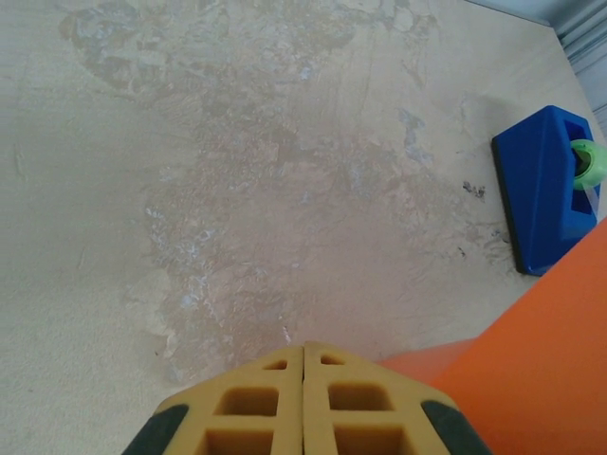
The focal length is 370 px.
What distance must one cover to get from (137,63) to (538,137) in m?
0.353

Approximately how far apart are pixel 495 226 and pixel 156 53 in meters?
0.331

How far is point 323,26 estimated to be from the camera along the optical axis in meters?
0.347

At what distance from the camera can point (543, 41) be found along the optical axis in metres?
0.546

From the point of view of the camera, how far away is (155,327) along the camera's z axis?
0.669 ft

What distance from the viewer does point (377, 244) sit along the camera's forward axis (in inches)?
11.34

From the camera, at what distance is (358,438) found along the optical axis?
6.0 cm

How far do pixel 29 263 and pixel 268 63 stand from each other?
0.222 metres

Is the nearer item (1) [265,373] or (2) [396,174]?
(1) [265,373]

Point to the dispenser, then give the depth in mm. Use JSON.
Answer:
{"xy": [549, 186], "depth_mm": 333}

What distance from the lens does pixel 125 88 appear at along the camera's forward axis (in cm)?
24.3

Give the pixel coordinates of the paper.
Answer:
(541,360)

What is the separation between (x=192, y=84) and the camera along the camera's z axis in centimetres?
26.5

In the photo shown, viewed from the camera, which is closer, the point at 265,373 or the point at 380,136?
the point at 265,373

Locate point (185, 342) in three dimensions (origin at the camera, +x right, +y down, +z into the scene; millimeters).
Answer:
(-64, 66, 208)

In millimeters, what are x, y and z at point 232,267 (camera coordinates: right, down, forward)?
(-42, 27, 233)

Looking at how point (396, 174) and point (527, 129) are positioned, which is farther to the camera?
point (527, 129)

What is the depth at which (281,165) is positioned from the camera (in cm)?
27.4

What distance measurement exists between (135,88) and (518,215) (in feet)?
1.147
